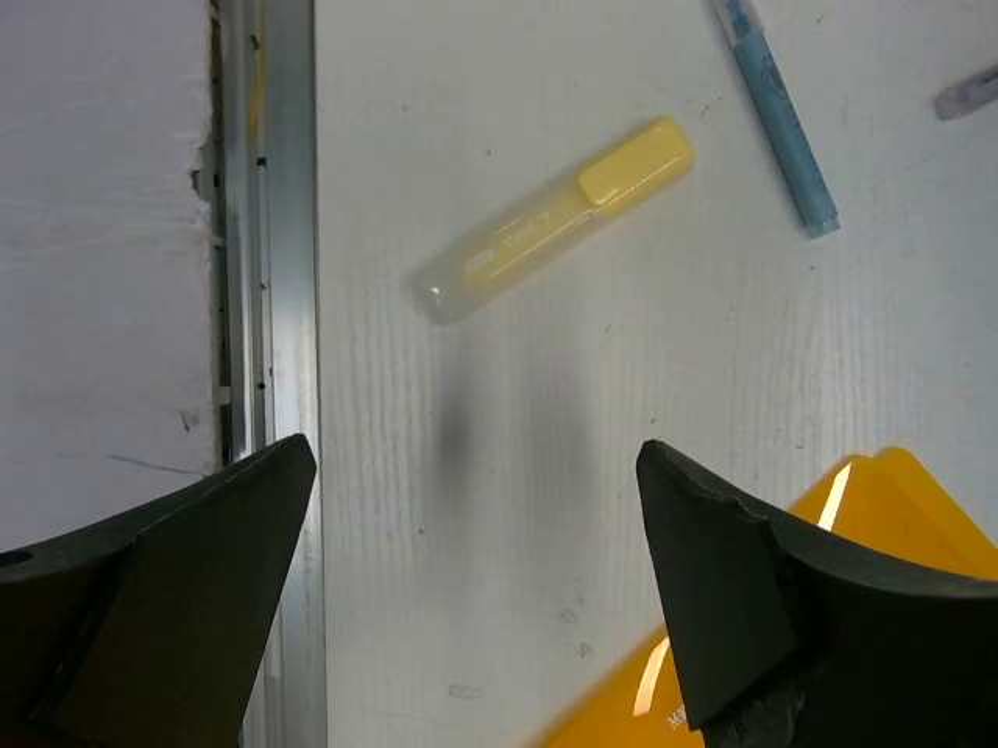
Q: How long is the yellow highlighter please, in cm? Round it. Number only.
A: 12
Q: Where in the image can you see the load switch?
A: Not in view.
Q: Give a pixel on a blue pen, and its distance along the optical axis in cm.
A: (777, 108), 23 centimeters
